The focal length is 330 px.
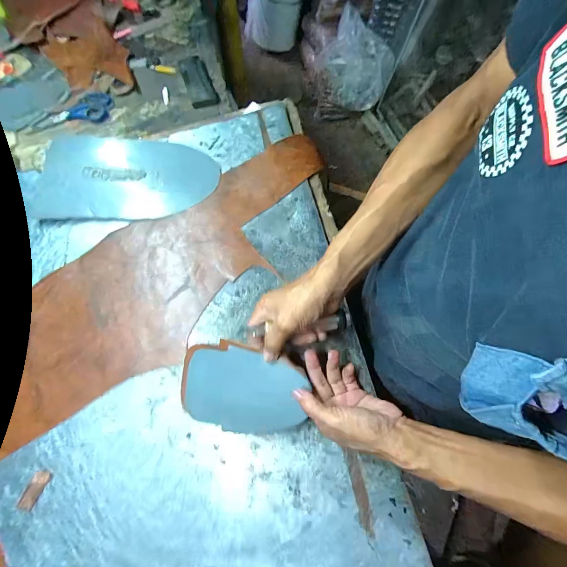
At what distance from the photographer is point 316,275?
0.36 meters

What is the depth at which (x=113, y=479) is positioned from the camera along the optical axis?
40.9cm

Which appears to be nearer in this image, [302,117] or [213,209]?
[213,209]

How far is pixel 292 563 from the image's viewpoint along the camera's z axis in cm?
36.5

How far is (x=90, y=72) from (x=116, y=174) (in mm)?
347

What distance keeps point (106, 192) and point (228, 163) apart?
0.21 m

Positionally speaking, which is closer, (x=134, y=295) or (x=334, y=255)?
(x=334, y=255)

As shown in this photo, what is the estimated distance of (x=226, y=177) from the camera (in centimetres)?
56.1

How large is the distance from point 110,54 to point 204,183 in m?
0.46

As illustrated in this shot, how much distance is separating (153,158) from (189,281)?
9.30 inches

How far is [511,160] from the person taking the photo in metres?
0.22

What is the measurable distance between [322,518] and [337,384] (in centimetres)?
15.0

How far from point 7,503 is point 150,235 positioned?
39.4 cm

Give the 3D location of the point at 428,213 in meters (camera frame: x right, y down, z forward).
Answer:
(0.155, -0.075, 0.348)

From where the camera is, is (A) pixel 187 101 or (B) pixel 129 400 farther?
(A) pixel 187 101

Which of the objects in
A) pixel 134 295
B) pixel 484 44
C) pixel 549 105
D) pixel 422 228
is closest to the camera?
pixel 549 105

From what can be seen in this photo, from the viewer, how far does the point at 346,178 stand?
1791 millimetres

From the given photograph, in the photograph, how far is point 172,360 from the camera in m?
0.45

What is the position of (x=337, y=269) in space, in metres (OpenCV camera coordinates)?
(0.059, -0.016, 0.358)

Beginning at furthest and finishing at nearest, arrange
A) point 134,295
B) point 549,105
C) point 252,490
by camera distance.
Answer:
1. point 134,295
2. point 252,490
3. point 549,105

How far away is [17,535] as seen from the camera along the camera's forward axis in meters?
0.39

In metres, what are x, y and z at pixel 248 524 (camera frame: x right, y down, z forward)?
(-0.041, 0.282, 0.381)

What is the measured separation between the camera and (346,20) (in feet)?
5.29
